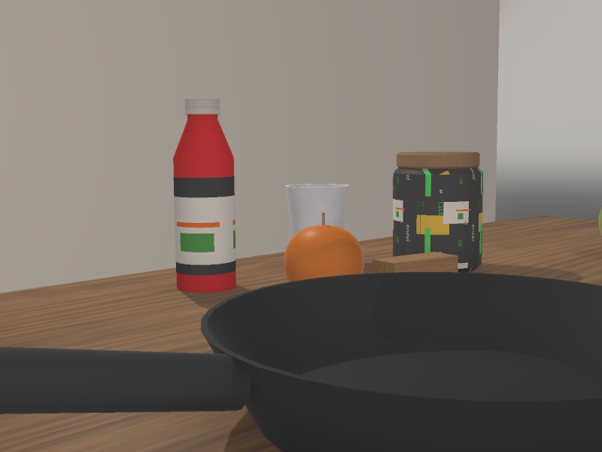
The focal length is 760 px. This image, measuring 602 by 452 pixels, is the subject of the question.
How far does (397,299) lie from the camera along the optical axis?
0.468 meters

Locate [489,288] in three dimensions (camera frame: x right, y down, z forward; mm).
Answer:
(115, 38, 464)

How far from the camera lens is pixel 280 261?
2.667 ft

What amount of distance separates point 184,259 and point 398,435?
1.349ft

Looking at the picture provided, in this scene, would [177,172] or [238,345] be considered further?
[177,172]

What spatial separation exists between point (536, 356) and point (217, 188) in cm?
30.9

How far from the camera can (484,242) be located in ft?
3.084

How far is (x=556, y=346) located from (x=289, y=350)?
0.497ft

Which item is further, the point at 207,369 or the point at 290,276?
the point at 290,276

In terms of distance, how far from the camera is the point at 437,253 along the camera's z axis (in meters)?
0.677

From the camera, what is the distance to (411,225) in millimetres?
724

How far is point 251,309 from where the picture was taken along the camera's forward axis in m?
0.412

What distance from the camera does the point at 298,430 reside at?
0.289 metres

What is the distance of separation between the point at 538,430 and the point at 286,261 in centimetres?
36.7

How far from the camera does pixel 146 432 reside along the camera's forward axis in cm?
33.7

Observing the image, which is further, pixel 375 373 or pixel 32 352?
pixel 375 373

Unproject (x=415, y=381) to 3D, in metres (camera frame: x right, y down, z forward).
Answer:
(0.059, 0.080, 0.391)
